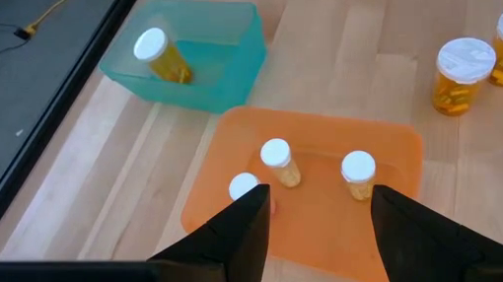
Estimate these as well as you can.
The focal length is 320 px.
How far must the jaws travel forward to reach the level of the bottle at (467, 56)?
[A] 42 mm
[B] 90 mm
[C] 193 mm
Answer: [C] 193 mm
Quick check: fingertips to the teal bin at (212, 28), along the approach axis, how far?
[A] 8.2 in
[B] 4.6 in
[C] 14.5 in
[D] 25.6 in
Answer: [C] 14.5 in
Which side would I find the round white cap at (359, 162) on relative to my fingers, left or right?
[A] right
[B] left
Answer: [A] right
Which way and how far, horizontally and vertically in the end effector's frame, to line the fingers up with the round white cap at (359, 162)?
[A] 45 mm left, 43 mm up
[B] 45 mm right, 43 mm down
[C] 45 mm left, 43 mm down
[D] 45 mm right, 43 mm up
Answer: [B] 45 mm right, 43 mm down
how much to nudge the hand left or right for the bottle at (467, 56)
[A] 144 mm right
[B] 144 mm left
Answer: [A] 144 mm right
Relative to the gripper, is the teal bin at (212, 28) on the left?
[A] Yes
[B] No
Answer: [A] Yes
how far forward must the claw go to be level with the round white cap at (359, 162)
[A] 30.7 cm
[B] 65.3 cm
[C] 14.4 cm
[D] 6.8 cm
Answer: [C] 14.4 cm
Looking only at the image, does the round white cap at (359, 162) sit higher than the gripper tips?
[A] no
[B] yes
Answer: [B] yes
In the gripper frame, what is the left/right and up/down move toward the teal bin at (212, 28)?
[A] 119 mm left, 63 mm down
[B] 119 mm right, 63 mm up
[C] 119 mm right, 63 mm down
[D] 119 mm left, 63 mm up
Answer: [D] 119 mm left, 63 mm up
